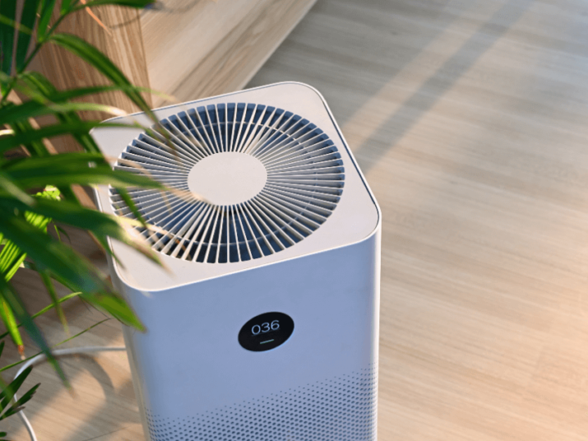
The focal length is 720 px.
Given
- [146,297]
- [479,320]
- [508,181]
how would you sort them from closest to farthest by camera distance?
[146,297], [479,320], [508,181]

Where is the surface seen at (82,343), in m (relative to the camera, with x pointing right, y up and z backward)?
(-0.42, -0.24, -1.44)

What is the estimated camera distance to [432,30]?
2223 millimetres

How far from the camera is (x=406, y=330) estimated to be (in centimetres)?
146

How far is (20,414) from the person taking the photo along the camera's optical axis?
4.15 ft

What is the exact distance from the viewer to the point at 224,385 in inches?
32.0

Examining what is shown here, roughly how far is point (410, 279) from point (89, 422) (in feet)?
2.33

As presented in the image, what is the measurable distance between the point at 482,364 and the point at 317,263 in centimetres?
80

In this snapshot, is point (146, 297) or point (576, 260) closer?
point (146, 297)

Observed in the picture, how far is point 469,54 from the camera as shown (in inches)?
83.9

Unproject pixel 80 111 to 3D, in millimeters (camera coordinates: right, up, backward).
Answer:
(-388, 198, -1318)

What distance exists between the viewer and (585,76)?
2.05m

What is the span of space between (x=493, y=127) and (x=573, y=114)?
0.24 meters

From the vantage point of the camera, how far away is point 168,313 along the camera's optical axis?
2.36ft

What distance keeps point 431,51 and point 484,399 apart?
1163 mm

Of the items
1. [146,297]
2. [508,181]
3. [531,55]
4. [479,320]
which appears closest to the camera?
[146,297]

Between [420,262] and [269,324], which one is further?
[420,262]

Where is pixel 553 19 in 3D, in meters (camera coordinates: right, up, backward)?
(0.83, 0.64, -2.27)

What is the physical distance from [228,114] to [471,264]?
876 millimetres

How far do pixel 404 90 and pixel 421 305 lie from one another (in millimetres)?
741

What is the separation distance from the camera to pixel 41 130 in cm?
46

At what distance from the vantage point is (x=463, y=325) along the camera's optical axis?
147 cm

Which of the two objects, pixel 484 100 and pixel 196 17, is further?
pixel 484 100
